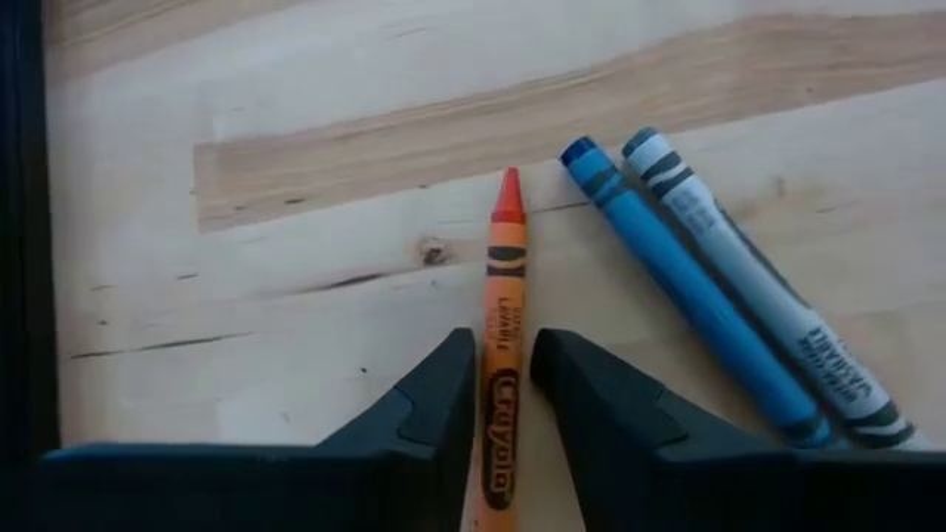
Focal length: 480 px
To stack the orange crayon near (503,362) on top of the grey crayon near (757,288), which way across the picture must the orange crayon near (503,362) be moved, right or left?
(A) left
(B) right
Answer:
B
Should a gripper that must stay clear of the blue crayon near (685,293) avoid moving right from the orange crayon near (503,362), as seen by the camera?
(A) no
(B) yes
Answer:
B
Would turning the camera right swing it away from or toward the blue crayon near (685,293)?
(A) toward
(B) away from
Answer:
A
